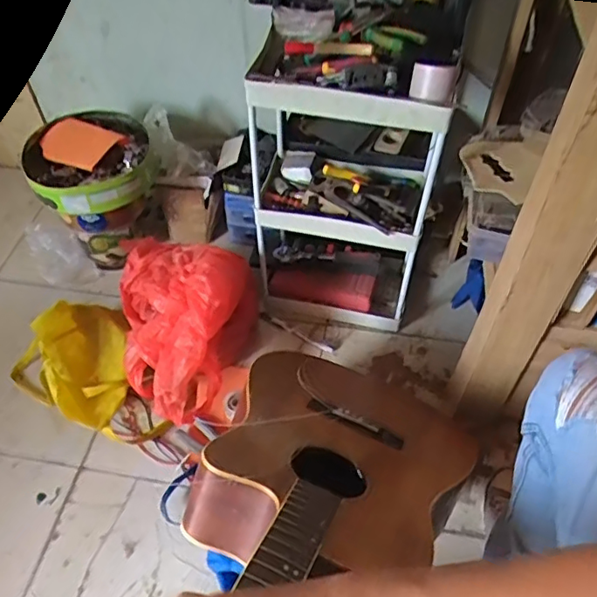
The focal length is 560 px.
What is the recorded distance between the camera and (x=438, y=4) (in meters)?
0.957

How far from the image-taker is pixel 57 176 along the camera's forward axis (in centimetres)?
114.3

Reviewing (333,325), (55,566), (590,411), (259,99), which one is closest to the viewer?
(590,411)

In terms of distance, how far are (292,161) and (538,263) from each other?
54.9cm

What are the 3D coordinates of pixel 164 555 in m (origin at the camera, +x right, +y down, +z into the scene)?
(-0.224, 0.429, 0.942)

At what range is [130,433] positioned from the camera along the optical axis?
1059mm

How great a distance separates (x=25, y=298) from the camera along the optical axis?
1.296m

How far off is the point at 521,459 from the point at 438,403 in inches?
15.70

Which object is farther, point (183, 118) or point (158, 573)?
point (183, 118)

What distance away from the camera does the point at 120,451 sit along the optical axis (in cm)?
104.7

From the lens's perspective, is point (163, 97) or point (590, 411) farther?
point (163, 97)

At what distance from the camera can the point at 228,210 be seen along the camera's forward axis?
1.295 metres

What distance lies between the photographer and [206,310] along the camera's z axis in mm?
983

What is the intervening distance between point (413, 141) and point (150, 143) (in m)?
0.544

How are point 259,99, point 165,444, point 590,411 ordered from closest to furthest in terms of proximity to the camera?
point 590,411 → point 259,99 → point 165,444

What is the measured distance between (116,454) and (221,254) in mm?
418

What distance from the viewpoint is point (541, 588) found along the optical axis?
0.344 m

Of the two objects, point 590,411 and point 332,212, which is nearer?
point 590,411

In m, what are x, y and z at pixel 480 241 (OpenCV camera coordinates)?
(0.288, -0.091, 0.894)

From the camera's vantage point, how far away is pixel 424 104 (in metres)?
0.797

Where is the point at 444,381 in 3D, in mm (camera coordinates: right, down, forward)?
(295, 168, 1138)

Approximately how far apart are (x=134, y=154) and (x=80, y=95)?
29.9cm

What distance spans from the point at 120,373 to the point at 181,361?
0.153 meters
